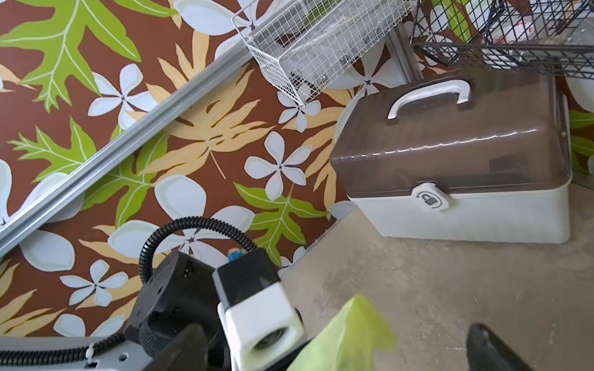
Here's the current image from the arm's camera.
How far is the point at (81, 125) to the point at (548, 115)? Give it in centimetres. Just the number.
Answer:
66.0
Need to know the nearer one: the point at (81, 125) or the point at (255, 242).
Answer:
point at (81, 125)
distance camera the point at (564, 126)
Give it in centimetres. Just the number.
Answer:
33.6
